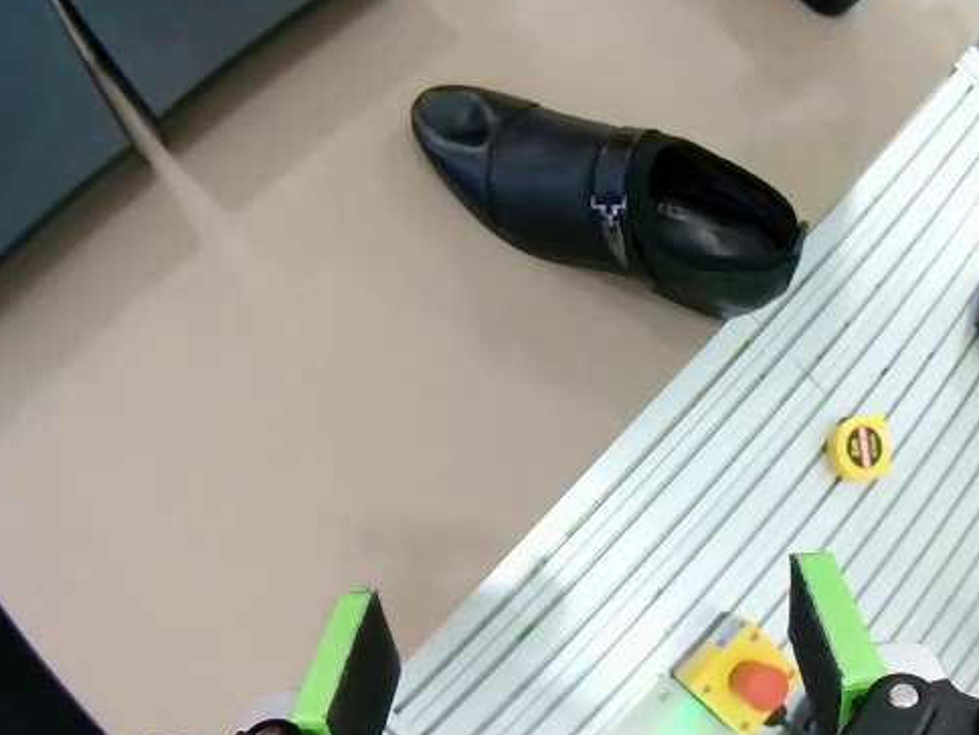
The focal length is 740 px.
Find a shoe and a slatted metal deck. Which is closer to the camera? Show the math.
Shoe: pixel (642, 205), depth ~ 42.4 cm
Slatted metal deck: pixel (961, 549), depth ~ 67.5 cm
Compare the depths: 42.4 < 67.5
Answer: shoe
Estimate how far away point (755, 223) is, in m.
0.451
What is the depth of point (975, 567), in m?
0.675
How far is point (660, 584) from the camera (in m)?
0.615
